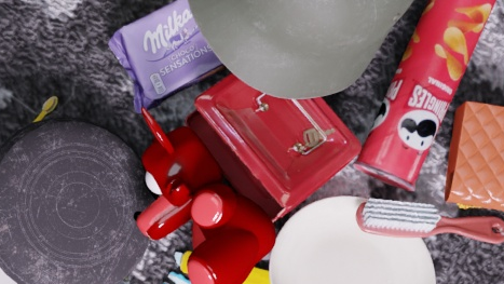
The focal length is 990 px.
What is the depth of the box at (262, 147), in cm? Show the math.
Endpoints: (225, 76), (318, 189)
True size ≈ 16.0 cm
Apparent size = √((318 − 225)² + (189 − 76)²) = 146 px
Distance = focal length × true size ÷ apparent size = 990 × 16.0 ÷ 146 = 108.5 cm
